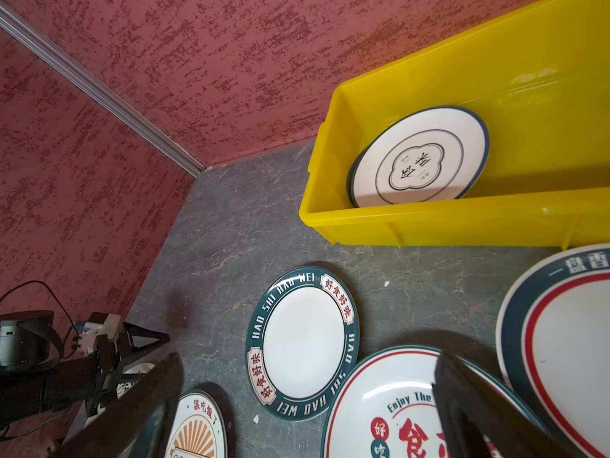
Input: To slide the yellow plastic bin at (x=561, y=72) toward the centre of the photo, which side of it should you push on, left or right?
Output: right
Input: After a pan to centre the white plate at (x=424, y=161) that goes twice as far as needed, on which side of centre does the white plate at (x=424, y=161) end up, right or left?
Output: left
